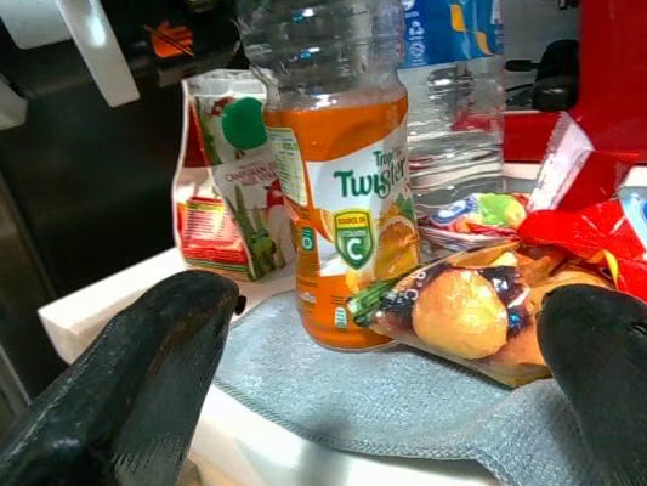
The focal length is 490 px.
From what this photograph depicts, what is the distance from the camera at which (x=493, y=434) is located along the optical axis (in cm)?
12.8

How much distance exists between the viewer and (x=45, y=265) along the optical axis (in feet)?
1.372

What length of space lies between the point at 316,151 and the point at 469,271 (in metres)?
0.065

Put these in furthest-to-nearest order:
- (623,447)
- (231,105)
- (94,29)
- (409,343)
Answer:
(231,105), (409,343), (94,29), (623,447)

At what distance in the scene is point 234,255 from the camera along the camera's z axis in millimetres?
269

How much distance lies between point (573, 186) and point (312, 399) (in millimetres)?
114

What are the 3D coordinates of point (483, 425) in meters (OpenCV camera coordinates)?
(0.044, 0.051, 0.133)

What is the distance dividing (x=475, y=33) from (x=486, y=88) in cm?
2.3

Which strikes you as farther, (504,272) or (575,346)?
(504,272)

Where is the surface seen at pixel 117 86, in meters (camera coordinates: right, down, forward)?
(-0.059, -0.044, 0.144)

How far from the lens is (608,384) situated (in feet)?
0.241

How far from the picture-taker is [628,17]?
0.332 meters

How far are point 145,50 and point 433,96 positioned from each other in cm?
12.4

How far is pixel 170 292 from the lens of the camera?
0.274 ft

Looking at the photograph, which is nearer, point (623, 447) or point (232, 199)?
point (623, 447)

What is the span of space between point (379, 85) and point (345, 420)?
113 mm

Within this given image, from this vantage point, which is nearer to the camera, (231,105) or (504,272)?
(504,272)

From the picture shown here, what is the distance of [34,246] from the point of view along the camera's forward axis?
1.349 ft

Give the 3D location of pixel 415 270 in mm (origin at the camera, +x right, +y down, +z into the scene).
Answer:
(32, 10, 171)

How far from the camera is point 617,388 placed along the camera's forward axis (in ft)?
0.234

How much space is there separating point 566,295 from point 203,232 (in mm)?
226

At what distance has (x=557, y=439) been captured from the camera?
0.124 meters

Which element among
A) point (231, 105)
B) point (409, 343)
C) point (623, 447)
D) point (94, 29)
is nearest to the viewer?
point (623, 447)
